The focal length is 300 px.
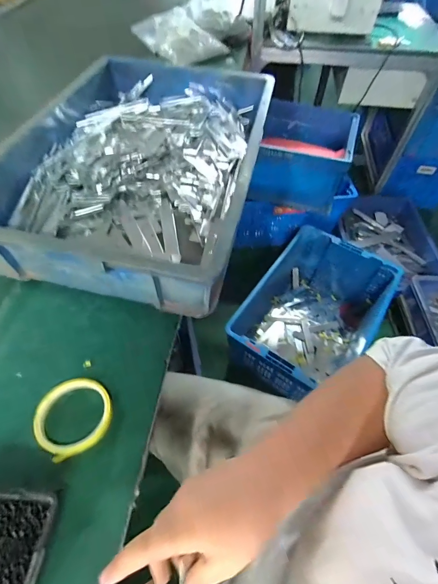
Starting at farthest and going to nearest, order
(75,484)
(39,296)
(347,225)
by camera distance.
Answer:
(347,225) → (39,296) → (75,484)

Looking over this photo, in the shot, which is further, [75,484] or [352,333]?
[352,333]

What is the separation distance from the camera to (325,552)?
25.8cm

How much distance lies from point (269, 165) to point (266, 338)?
27.41 inches

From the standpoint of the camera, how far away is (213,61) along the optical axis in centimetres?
106.7

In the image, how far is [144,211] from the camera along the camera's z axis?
0.599 meters

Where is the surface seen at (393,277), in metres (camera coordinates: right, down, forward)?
(0.644, -0.054, 1.106)

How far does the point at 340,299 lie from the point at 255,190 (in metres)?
0.609

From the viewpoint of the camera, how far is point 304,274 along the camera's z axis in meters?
1.404

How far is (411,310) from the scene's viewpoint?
117.4 cm

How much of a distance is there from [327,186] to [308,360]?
0.682 meters

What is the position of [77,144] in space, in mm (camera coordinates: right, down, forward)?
(-280, -292, 593)

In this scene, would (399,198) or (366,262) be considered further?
(399,198)

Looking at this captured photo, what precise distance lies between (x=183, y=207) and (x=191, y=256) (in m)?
0.136

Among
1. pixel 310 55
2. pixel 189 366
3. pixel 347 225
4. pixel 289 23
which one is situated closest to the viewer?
pixel 189 366

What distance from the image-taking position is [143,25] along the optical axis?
3.513 ft

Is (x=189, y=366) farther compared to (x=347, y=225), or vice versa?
(x=347, y=225)

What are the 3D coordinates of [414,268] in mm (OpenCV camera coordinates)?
(971, -118, 1484)

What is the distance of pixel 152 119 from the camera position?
646 mm

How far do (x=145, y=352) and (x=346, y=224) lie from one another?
1441 mm

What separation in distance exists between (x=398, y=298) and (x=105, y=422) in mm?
1224

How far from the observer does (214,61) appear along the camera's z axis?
3.498 ft

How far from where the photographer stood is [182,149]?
0.623 meters
